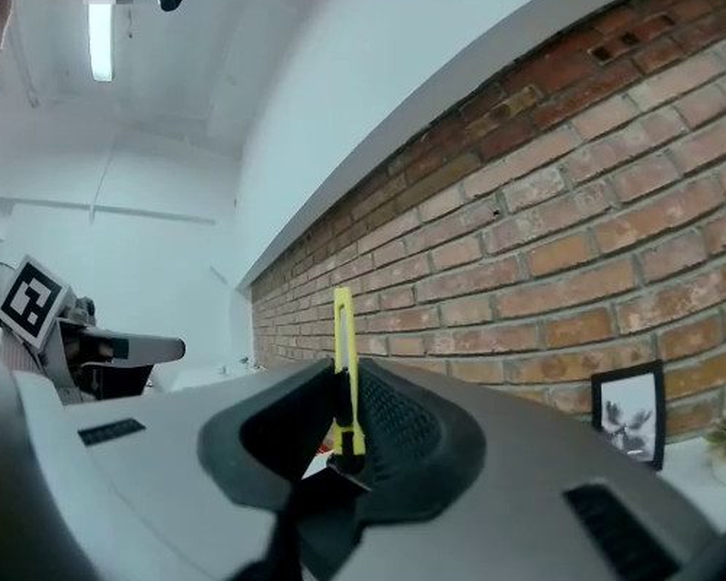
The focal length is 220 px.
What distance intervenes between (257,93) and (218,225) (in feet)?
4.437

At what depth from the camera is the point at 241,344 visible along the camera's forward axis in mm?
1745

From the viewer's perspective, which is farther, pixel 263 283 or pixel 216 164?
pixel 216 164

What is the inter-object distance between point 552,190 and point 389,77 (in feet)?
1.315

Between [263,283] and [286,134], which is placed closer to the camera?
[286,134]

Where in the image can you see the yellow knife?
(344, 349)

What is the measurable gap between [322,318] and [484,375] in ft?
1.980

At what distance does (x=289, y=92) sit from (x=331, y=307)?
117.2cm

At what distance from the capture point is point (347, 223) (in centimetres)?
71.3

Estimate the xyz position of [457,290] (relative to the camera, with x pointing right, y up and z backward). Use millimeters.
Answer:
(190, -3, -426)

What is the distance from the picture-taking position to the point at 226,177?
194.9cm

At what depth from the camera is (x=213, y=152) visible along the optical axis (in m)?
1.870

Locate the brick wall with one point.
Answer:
(639, 222)

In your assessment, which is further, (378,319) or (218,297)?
(218,297)

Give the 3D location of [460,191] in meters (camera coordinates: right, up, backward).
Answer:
(0.204, 0.198, -0.403)

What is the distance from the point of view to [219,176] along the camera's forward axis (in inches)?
74.86

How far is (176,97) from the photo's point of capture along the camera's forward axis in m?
1.165

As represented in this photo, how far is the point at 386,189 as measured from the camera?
563mm

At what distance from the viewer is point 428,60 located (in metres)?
0.263
